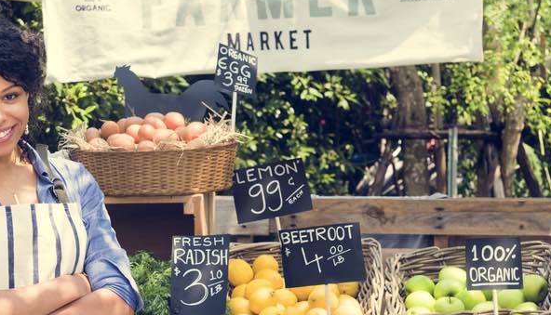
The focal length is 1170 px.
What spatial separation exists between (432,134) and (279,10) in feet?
8.55

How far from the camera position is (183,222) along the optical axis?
15.0 ft

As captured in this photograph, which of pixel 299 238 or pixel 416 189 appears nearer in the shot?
pixel 299 238

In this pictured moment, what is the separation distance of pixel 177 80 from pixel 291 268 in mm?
3479

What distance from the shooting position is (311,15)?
496 centimetres

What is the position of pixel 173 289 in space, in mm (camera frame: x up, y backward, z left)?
(-402, -3540, 310)

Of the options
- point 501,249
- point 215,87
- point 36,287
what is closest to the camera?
point 36,287

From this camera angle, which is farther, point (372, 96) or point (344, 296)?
point (372, 96)

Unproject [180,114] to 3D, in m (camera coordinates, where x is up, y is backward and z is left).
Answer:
(0.16, -4.27, 0.35)

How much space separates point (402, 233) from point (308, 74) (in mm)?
2307

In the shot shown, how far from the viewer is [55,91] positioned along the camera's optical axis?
21.6 feet

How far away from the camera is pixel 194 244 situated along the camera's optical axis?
3.55 m

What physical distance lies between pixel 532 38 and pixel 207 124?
338cm

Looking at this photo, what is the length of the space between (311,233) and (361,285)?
32.2 inches

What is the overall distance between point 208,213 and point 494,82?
119 inches

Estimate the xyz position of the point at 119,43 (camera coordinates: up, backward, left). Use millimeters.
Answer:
(493, -5047, 672)

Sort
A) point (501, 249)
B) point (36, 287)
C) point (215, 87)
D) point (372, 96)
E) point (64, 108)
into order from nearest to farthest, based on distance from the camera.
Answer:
point (36, 287), point (501, 249), point (215, 87), point (64, 108), point (372, 96)

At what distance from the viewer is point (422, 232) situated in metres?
5.32

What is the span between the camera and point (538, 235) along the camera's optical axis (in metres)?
5.34

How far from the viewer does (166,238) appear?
4.58 meters

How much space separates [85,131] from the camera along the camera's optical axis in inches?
166

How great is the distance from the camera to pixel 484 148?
300 inches
